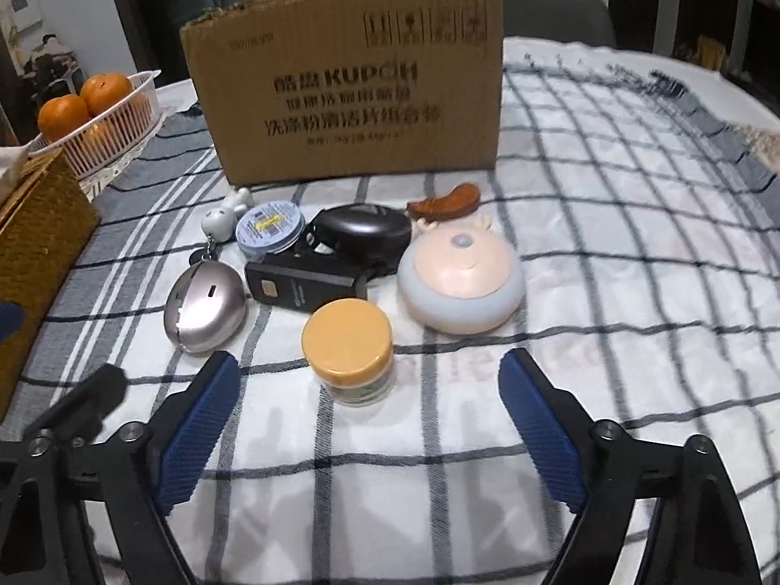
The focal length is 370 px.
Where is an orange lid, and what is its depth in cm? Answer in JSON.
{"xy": [347, 339], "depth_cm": 15.5}
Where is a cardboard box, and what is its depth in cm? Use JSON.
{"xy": [370, 75], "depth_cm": 23.3}
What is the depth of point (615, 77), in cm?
44.1
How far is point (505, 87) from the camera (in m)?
0.414
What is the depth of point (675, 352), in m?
0.155
